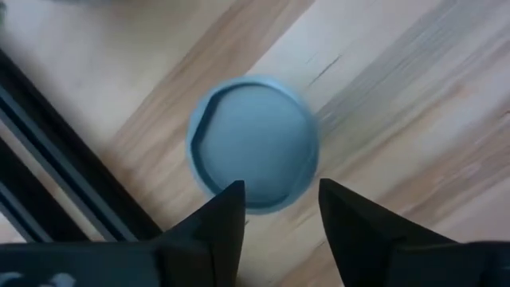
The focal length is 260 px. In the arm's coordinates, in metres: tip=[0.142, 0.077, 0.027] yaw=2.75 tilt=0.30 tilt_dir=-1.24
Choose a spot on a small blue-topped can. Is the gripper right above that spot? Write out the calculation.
Small blue-topped can: pixel (251, 143)
Spot straight below the gripper: (286, 178)
Offset right in the image: about -0.017 m
Offset up in the image: about 0.018 m
Image right, in the arm's axes = (cos(yaw), sin(yaw)) = (cos(2.75), sin(2.75)) = (-0.924, 0.382)
Image up, in the arm's axes = (-sin(yaw), cos(yaw)) = (-0.382, -0.924)
Move = offset right * image right + offset up * image up = -0.017 * (-0.924, 0.382) + 0.018 * (-0.382, -0.924) = (0.009, -0.023) m
Goal = tip + move = (0.142, 0.077) + (0.009, -0.023) = (0.151, 0.054) m
Length of the move = sqrt(0.009^2 + (-0.023)^2) = 0.025 m
Lined up (within 0.02 m)? 0.025 >= 0.02, so no
